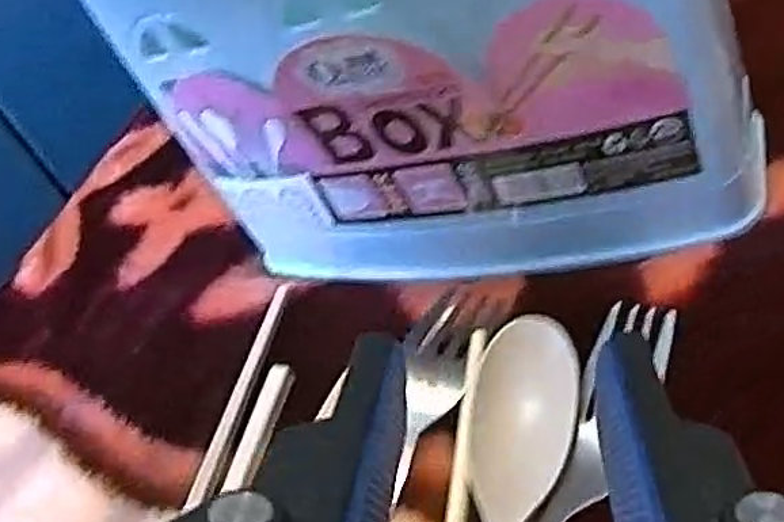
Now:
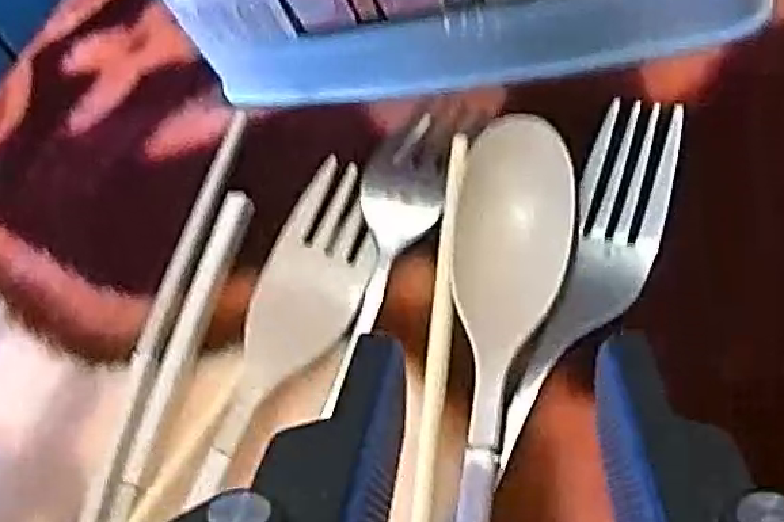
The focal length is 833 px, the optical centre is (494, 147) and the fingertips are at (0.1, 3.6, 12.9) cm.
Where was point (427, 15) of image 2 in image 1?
[452, 213]
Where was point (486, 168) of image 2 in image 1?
[500, 365]
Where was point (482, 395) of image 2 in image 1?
out of view
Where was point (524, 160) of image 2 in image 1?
[534, 358]
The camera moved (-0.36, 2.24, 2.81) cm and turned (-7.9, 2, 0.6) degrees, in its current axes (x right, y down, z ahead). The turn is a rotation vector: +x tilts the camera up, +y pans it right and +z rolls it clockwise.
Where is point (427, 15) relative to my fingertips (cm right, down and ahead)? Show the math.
Same point in image 1: (452, 213)
Lens distortion: small
Corrected for the turn = (452, 213) rotated by (7.9, -2, -0.6) degrees = (423, 99)
Parallax in y = 99 - 15 = 84 px
Pixels from centre = 99 - 147 = -48 px
Depth = (focal length * move down - pixels from centre * move ahead) / parallax = (833 * 2.24 - (-48) * 2.81) / 84 = (1865.92 - (-134.88)) / 84 = 2000.8 / 84 = 23.8 cm
Right of the camera = (x - centre x) * depth / focal length = (427 - 494) * 23.8 / 833 = -1.9 cm
Down from the camera = (y - centre y) * depth / focal length = (15 - 147) * 23.8 / 833 = -3.8 cm
From the fingertips = (right, down, depth) - fingertips = (-1.9, -3.8, 23.8) - (0.1, 3.6, 12.9) = (-2.0, -7.4, 10.9) cm
Between the fingers? no
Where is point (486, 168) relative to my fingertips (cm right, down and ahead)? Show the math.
Same point in image 1: (500, 365)
Lens distortion: small
Corrected for the turn = (500, 365) rotated by (7.9, -2, -0.6) degrees = (473, 246)
Parallax in y = 246 - 168 = 78 px
Pixels from centre = 246 - 147 = 99 px
Depth = (focal length * move down - pixels from centre * move ahead) / parallax = (833 * 2.24 - 99 * 2.81) / 78 = (1865.92 - 278.19) / 78 = 1587.73 / 78 = 20.4 cm
Right of the camera = (x - centre x) * depth / focal length = (486 - 494) * 20.4 / 833 = -0.2 cm
Down from the camera = (y - centre y) * depth / focal length = (168 - 147) * 20.4 / 833 = 0.5 cm
From the fingertips = (right, down, depth) - fingertips = (-0.2, 0.5, 20.4) - (0.1, 3.6, 12.9) = (-0.3, -3.1, 7.5) cm
Between the fingers? no
